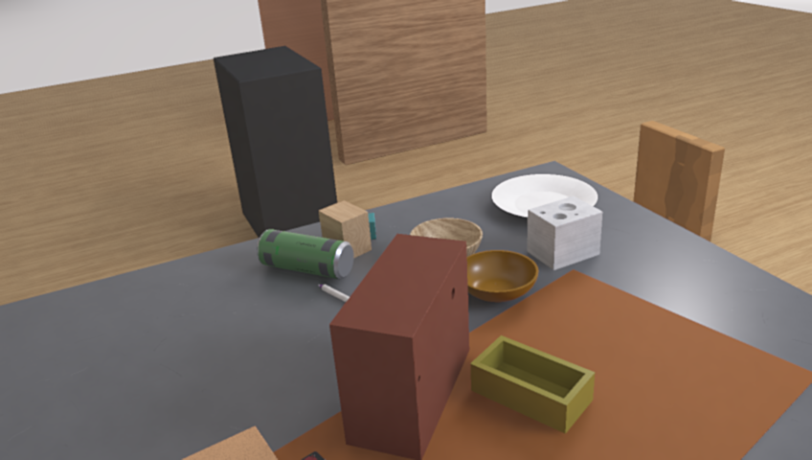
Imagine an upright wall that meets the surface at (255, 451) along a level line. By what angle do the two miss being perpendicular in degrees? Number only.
0
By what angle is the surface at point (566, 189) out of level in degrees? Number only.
25
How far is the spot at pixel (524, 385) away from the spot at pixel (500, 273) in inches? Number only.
11
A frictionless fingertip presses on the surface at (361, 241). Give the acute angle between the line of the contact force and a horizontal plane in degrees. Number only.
0
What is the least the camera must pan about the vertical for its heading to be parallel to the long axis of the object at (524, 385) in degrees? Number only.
49
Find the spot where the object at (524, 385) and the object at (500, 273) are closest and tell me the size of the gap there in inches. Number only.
4
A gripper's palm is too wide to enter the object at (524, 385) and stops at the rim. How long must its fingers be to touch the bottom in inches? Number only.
1
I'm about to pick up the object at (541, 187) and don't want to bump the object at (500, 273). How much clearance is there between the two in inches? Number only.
5
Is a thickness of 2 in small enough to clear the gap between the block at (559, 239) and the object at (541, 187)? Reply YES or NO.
NO
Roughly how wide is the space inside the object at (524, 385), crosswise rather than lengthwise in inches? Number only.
2
